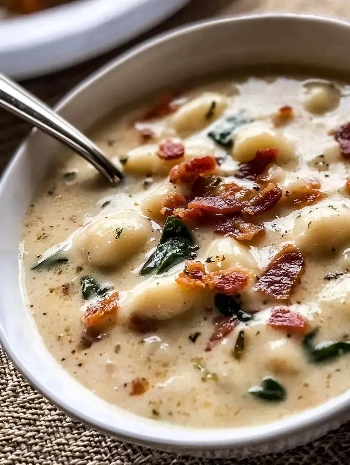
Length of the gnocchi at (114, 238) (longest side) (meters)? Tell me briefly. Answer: The span of the gnocchi at (114, 238) along its longest direction is 0.03 meters.
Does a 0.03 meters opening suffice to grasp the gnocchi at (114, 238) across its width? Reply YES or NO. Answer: YES.
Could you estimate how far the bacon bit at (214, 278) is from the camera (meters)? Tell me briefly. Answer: From where the picture was taken, the bacon bit at (214, 278) is about 0.31 meters away.
